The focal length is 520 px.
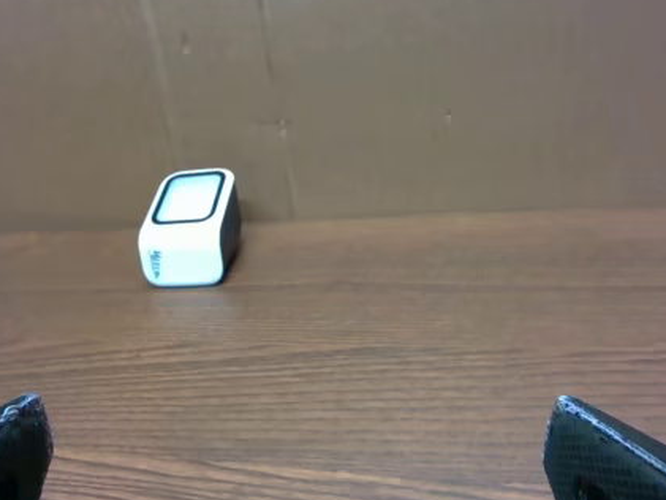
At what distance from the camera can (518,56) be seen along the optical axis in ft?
1.786

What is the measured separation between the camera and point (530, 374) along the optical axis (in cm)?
37.3

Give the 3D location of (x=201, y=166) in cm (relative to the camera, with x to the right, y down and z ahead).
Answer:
(-17.4, -11.0, 66.5)

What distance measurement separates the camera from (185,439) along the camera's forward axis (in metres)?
0.348

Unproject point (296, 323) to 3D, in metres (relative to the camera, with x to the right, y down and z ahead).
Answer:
(-0.033, 0.065, 0.457)

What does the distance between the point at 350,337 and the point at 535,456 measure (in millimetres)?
165

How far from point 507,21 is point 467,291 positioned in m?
0.283

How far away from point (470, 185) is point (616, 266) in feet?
0.607

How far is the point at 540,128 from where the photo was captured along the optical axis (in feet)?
1.883

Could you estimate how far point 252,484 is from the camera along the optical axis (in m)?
0.311

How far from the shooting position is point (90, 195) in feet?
2.344

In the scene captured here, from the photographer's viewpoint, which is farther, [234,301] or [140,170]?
[140,170]

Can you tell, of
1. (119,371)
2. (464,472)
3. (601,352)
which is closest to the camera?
(464,472)

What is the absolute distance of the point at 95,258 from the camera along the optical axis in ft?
2.053

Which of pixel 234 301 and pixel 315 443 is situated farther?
pixel 234 301

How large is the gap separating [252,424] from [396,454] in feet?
0.329

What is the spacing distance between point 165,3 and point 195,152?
0.180 m

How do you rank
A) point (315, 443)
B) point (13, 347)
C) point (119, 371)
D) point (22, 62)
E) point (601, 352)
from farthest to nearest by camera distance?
point (22, 62) > point (13, 347) > point (119, 371) > point (601, 352) > point (315, 443)

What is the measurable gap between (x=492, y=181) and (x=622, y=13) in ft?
0.668

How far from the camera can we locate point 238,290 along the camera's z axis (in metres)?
0.519

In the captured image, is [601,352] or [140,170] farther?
[140,170]

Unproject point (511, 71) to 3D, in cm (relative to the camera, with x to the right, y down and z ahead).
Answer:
(18.8, -18.9, 55.2)

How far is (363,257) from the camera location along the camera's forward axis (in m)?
0.554
